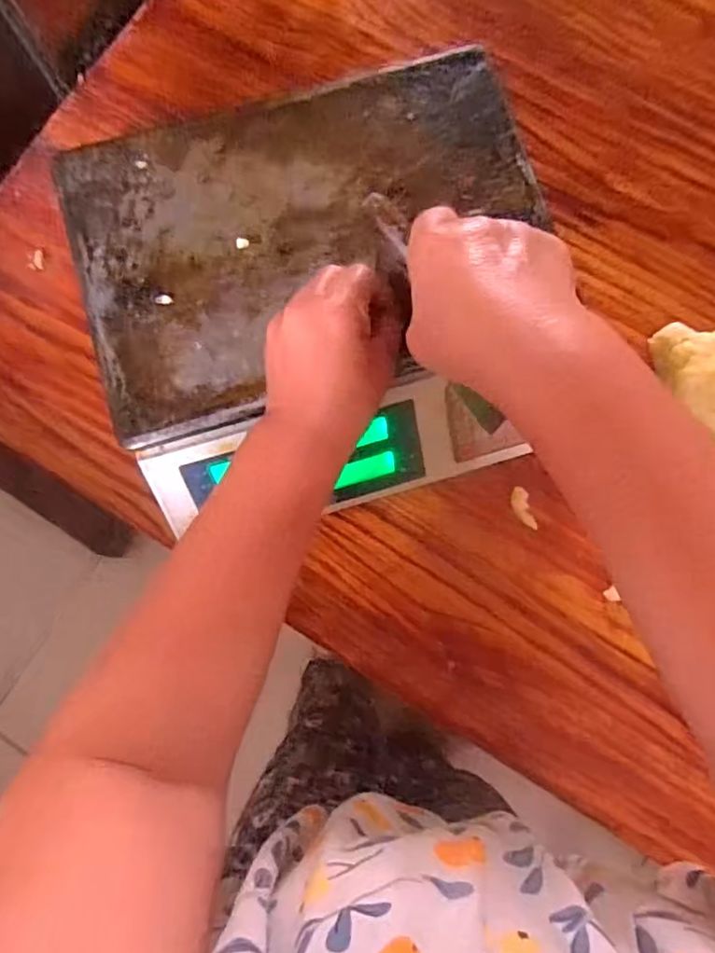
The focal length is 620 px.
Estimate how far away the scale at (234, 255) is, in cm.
48.6
